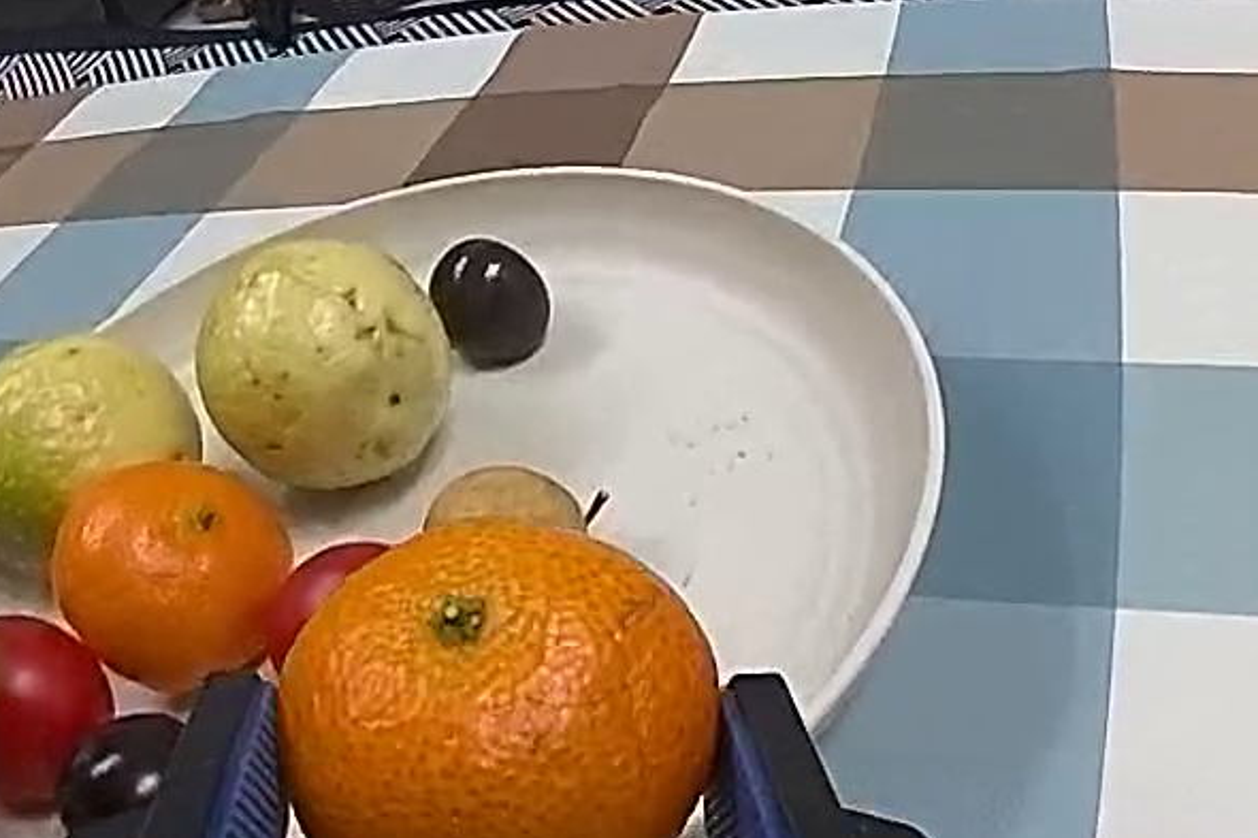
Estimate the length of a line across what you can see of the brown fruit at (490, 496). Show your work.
Physical span: about 2.4 cm
Endpoints: (436, 496), (576, 496)
Span in the image = 576 - 436 = 140 px
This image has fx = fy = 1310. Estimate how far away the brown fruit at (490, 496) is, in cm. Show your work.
Depth = focal length * physical span / span in the image = 1310 * 2.4 / 140 = 22.5 cm
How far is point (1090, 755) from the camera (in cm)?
18.2
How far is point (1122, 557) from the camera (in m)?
0.210
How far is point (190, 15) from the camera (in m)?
2.144
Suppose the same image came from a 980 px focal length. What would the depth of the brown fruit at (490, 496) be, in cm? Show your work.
Depth = focal length * physical span / span in the image = 980 * 2.4 / 140 = 16.8 cm
